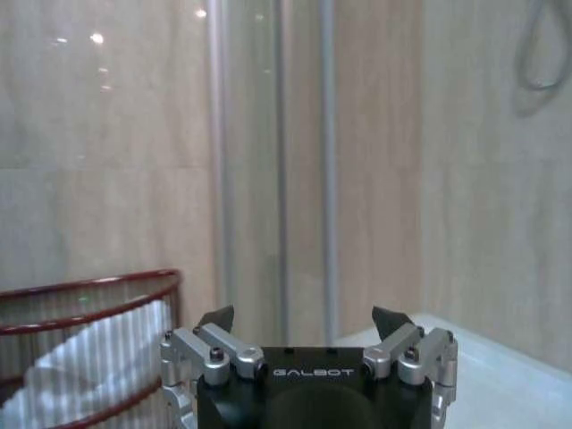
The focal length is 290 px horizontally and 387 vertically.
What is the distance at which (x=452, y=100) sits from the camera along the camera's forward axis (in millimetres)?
991

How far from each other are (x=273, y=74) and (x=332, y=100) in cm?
20.4

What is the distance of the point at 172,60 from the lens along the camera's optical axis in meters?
0.733

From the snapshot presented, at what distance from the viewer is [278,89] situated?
32.69 inches

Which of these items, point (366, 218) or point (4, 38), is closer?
point (4, 38)

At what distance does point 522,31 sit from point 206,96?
89.3cm

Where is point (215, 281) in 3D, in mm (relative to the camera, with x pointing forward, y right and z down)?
(793, -203, 130)

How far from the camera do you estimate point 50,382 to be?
0.506 m

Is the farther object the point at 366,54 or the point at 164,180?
the point at 366,54

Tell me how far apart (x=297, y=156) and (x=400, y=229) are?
1.497ft

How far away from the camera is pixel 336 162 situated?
3.031 ft

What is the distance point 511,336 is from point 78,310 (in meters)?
1.239

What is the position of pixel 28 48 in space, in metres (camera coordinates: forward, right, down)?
(0.625, -0.572, -0.279)

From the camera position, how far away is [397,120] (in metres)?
1.022

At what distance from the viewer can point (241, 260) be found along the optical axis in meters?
0.801

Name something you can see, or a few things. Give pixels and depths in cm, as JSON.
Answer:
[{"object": "hamper", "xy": [90, 298], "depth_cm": 68.2}]

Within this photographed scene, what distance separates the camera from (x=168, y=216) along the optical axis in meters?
0.743
